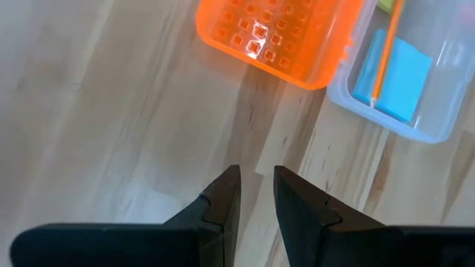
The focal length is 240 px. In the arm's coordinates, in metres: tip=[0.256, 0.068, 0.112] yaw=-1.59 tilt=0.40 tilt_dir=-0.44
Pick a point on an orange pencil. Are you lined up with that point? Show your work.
Orange pencil: pixel (386, 51)
Spot straight below the gripper: (227, 157)
Offset right in the picture ≈ 0.162 m
Offset up in the picture ≈ 0.108 m
Picture right, in the arm's axes = (cos(yaw), sin(yaw)) = (cos(-1.59), sin(-1.59)) = (-0.019, -1.000)
Picture up, in the arm's axes = (-sin(yaw), cos(yaw)) = (1.000, -0.019)
Move = offset right * picture right + offset up * picture up = 0.162 * (-0.019, -1.000) + 0.108 * (1.000, -0.019) = (0.105, -0.164) m
Target = tip + move = (0.256, 0.068) + (0.105, -0.164) = (0.361, -0.096) m
Distance to move = sqrt(0.105^2 + (-0.164)^2) = 0.195 m
Lined up (within 0.02 m)? 0.195 >= 0.02, so no
